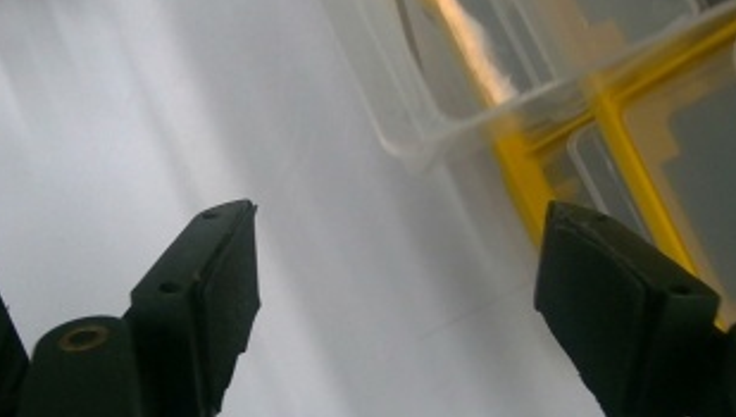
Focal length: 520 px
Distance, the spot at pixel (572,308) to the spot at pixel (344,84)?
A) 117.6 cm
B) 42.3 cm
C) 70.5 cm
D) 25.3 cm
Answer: D
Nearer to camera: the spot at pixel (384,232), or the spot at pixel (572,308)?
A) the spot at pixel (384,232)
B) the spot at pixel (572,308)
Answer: B
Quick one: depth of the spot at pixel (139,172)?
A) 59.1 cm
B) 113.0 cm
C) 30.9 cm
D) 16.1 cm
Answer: C
